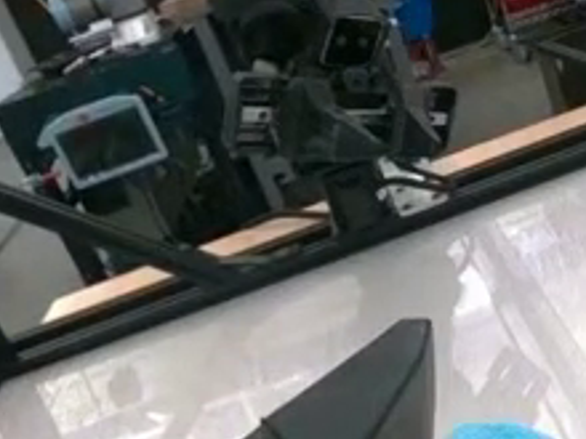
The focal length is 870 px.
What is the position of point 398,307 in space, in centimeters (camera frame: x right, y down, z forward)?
(8.5, 7.0, 69.3)

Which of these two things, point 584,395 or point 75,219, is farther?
point 75,219

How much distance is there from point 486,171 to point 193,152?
6.796 ft

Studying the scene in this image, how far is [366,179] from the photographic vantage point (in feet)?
2.638

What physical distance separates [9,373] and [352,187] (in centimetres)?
34.5

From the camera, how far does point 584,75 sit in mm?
2327

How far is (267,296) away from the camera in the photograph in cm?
80.5

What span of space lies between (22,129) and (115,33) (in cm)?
36.5

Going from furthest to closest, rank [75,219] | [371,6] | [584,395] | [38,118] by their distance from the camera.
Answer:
[38,118], [75,219], [371,6], [584,395]

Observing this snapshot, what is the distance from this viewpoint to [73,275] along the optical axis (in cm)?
349.4

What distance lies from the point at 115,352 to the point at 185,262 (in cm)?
9.9

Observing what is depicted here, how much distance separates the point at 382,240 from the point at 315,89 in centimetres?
21.5

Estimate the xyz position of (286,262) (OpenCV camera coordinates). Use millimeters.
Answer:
(-3, 39, 821)

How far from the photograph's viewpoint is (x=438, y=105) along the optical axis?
696mm

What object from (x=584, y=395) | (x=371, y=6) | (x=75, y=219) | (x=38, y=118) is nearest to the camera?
(x=584, y=395)

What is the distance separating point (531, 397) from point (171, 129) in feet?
7.273

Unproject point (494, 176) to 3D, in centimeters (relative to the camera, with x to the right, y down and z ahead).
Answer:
(19.3, -4.1, 81.7)

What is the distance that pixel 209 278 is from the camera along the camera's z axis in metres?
0.839

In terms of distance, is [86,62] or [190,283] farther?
[86,62]

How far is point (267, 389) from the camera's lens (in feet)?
2.155

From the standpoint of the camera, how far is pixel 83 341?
841 mm

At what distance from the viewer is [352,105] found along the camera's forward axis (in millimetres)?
674
